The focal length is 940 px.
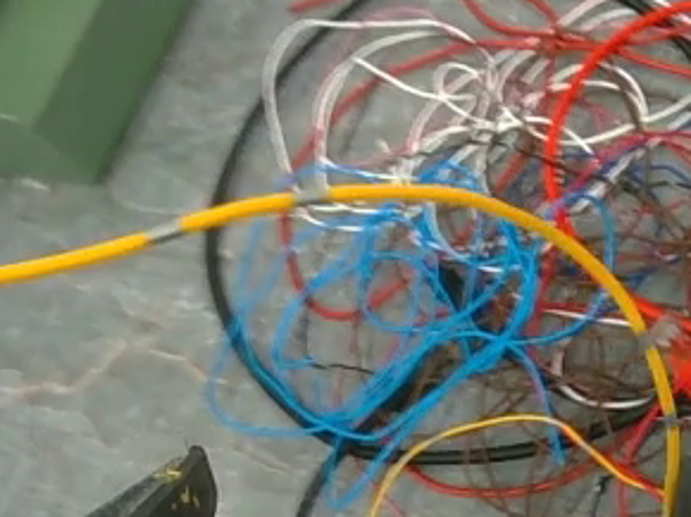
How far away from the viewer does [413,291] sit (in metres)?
0.436

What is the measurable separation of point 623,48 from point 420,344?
17.7cm

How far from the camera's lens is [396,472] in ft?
1.279

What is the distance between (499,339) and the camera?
370mm

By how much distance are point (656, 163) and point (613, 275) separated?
73mm

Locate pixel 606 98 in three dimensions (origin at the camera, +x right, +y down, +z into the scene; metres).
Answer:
(0.124, -0.075, 0.438)

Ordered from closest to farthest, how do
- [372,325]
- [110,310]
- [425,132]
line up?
1. [372,325]
2. [425,132]
3. [110,310]

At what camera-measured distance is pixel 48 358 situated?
0.530 m

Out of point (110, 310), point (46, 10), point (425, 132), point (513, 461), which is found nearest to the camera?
point (513, 461)

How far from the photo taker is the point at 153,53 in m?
0.606

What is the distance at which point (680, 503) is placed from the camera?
0.134m

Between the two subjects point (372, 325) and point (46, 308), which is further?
point (46, 308)

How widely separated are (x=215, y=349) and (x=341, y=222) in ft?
0.296

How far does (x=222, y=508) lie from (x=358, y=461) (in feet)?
0.235

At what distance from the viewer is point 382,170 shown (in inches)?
19.06

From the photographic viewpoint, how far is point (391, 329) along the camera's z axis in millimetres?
429

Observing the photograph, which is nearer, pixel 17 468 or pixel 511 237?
pixel 511 237

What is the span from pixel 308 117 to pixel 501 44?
0.114 meters

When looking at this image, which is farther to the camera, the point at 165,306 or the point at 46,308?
the point at 46,308

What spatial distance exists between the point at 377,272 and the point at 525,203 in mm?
79

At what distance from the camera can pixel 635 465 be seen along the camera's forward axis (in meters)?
0.345

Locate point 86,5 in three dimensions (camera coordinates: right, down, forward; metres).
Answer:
(-0.175, -0.171, 0.682)

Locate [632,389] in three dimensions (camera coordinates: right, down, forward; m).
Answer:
(0.113, 0.051, 0.354)
